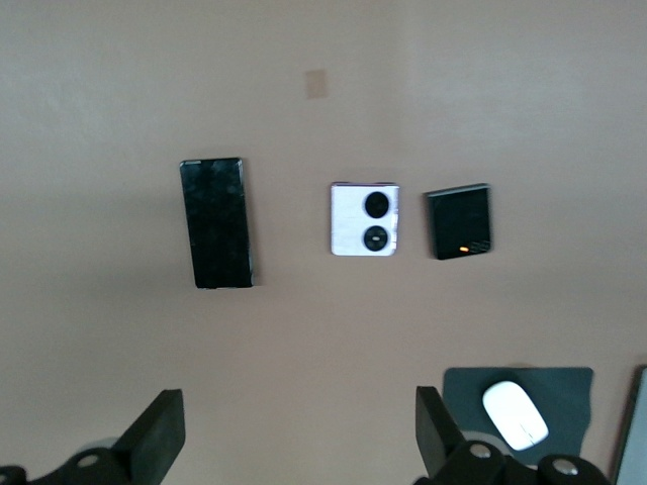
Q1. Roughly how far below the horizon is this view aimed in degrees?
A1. 77

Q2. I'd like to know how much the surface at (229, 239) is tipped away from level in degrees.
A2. 1

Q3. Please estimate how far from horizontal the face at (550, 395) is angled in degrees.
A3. 1

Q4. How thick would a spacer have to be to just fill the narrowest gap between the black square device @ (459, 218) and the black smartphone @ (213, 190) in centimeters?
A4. 20.9

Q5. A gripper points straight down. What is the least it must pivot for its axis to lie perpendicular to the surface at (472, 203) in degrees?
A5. 0

